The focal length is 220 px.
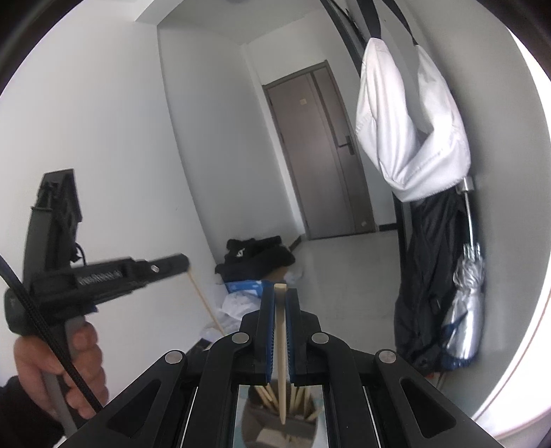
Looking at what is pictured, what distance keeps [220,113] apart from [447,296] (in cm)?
192.7

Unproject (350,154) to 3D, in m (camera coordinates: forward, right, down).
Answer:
(2.104, 0.779, -0.736)

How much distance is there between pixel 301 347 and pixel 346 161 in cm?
231.4

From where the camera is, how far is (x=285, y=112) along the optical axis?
2261 millimetres

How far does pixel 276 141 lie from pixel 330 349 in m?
2.52

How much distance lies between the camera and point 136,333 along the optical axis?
32.21 inches

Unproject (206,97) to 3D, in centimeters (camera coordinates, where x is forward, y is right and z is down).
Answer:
(154.5, -57.9, -106.8)

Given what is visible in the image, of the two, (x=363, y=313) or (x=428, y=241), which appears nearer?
(x=428, y=241)

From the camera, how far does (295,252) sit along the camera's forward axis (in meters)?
2.35

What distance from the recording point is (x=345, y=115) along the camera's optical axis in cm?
198.3

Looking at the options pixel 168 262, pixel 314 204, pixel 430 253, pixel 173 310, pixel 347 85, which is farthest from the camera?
pixel 314 204

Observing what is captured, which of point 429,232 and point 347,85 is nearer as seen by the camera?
point 429,232

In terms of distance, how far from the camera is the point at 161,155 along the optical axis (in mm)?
1126

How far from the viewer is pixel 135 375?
0.72 metres

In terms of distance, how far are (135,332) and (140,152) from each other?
955 mm

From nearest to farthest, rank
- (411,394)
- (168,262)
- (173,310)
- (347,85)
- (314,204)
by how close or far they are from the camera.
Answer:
(411,394) → (168,262) → (173,310) → (347,85) → (314,204)

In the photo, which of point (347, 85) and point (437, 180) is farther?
point (347, 85)

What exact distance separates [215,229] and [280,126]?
5.025 ft

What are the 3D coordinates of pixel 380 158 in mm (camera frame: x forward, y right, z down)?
(314, 169, -109)

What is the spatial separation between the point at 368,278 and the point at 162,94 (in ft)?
6.30

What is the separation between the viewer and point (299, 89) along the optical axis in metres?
2.10

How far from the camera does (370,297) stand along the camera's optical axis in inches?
47.44

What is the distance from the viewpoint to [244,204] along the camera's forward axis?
71.06 inches
